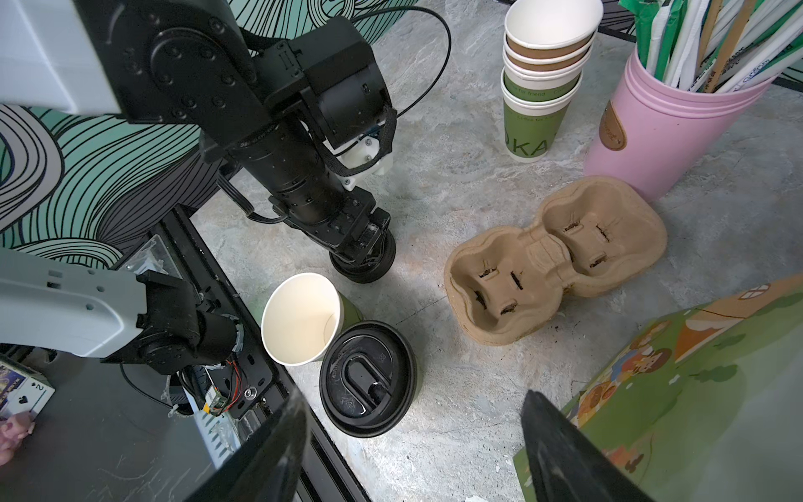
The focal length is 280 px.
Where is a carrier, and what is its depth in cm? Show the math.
Position in the image: (552, 260)
Edge pixels: (454, 311), (649, 205)
Span in the image = √((649 − 454)² + (311 − 205)²) = 222 px
Real span ≈ 21.5 cm
Distance = focal length × real span ÷ span in the image = 280 × 21.5 ÷ 222 = 27.1 cm
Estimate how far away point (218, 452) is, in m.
0.358
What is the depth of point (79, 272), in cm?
24.1
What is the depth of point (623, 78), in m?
0.277
